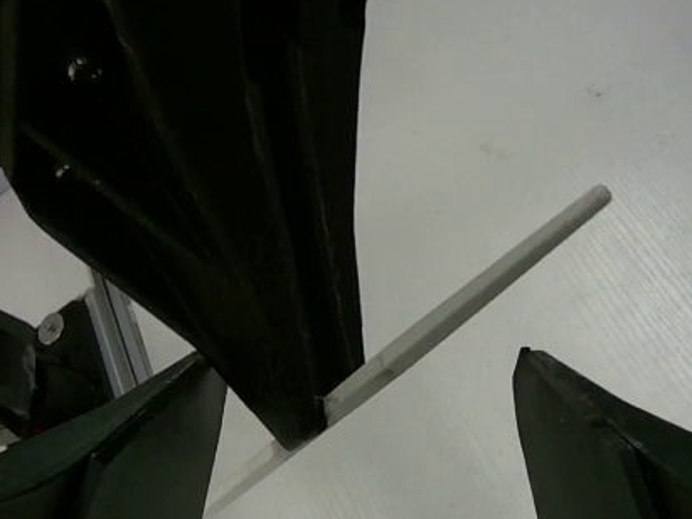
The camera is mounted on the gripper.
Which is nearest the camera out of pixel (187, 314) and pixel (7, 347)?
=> pixel (187, 314)
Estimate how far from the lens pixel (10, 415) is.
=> 45.9 centimeters
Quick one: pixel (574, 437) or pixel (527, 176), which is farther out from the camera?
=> pixel (527, 176)
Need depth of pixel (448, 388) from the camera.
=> 44.4 centimeters
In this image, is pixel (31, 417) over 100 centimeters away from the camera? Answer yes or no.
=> no
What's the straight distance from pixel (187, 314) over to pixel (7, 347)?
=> 39.2 centimeters
